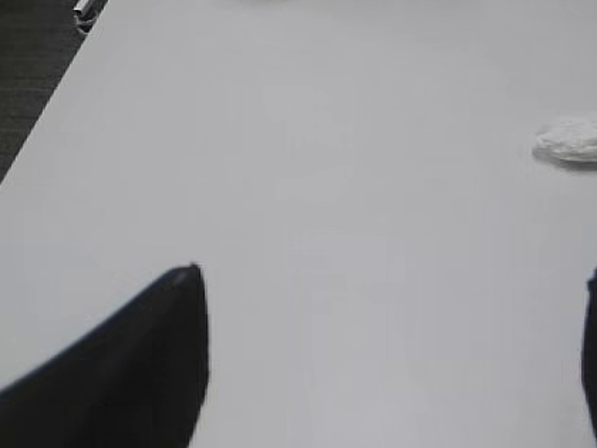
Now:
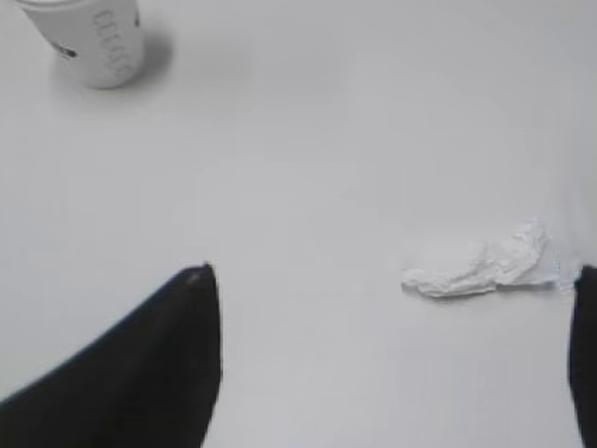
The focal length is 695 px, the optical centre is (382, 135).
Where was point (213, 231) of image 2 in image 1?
[346, 98]
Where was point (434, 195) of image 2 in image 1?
[566, 84]
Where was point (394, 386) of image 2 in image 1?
[522, 234]
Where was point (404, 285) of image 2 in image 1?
[535, 148]
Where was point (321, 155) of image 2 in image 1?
[452, 47]
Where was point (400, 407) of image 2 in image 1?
[528, 253]
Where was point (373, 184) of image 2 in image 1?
[503, 72]
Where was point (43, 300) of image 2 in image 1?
[186, 137]
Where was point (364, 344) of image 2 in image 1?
[492, 198]
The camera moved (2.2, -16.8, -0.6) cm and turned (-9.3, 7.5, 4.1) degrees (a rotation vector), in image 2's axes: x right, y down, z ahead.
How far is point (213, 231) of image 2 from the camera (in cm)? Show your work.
Same point in image 1: (346, 98)
Lens distortion: small
Without the rotation = (346, 98) rotated by (9.3, -7.5, -4.1) degrees = (245, -13)
Parallax in y = -13 - 231 = -244 px
Pixels from centre = -13 - 135 = -148 px
Depth = (focal length * move down - pixels from centre * move ahead) / parallax = (695 * (-16.8) - (-148) * (-0.6)) / (-244) = (-11676 - 88.8) / (-244) = -11764.8 / (-244) = 48.2 cm
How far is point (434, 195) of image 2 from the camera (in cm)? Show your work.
Same point in image 1: (566, 84)
Lens distortion: small
Without the rotation = (566, 84) rotated by (9.3, -7.5, -4.1) degrees = (467, -39)
Parallax in y = -39 - 195 = -234 px
Pixels from centre = -39 - 135 = -174 px
Depth = (focal length * move down - pixels from centre * move ahead) / parallax = (695 * (-16.8) - (-174) * (-0.6)) / (-234) = (-11676 - 104.4) / (-234) = -11780.4 / (-234) = 50.3 cm
